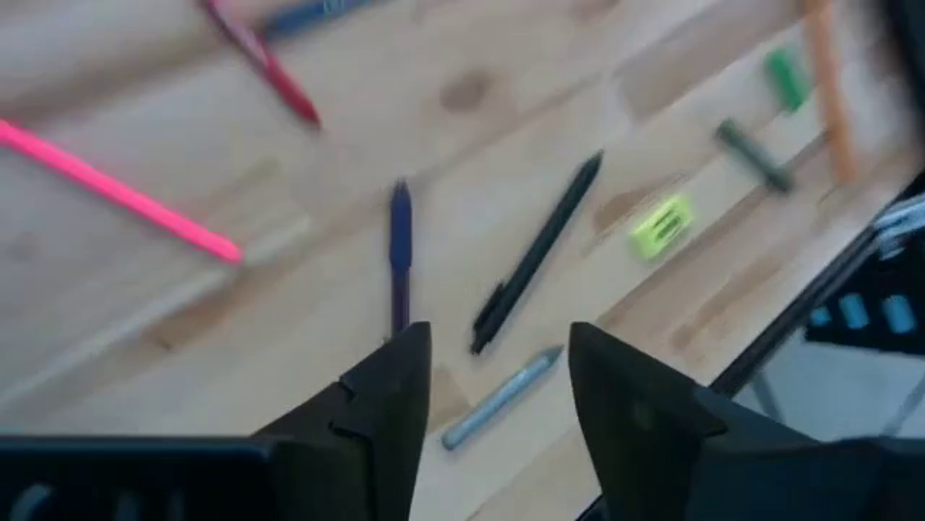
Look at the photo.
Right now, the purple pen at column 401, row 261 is 15 centimeters from the gripper tips.
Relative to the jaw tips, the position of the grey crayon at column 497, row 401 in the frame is lower.
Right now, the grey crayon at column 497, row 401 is 17 centimeters from the gripper tips.
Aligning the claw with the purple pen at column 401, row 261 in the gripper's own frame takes 4 centimeters left and 3 centimeters down.
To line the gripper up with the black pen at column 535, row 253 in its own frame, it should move 3 centimeters right and 3 centimeters down.
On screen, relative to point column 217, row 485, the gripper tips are higher.
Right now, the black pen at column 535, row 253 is 17 centimeters from the gripper tips.
